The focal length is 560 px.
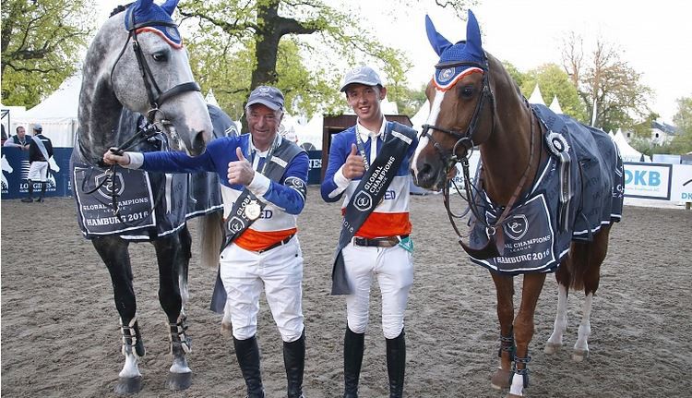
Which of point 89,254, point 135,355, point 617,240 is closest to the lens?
point 135,355

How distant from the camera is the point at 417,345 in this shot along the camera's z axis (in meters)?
4.41

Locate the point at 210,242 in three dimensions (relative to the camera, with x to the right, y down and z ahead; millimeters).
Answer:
(-1253, 402, 5168)

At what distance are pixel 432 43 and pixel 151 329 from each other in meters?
3.20

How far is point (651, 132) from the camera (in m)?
44.2

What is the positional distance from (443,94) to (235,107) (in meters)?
42.2

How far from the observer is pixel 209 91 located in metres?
15.4

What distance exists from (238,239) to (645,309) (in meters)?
4.49

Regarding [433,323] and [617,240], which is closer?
[433,323]

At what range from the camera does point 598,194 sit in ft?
13.0

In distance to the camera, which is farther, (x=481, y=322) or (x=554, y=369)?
(x=481, y=322)

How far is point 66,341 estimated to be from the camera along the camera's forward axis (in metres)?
4.27

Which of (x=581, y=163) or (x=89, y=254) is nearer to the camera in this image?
(x=581, y=163)

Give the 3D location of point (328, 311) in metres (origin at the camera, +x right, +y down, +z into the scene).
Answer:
(-0.17, 1.05, 5.20)

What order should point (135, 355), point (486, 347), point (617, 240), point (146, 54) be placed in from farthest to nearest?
point (617, 240), point (486, 347), point (135, 355), point (146, 54)

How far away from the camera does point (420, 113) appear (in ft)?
62.6

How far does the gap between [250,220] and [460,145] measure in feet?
3.83

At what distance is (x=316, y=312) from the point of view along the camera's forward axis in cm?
516

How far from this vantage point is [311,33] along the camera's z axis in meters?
15.0

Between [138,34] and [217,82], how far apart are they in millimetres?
12665

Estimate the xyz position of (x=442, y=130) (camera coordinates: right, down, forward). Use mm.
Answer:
(489, -346, 2828)

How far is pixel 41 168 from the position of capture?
12484 millimetres

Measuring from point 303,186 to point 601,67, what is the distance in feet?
137
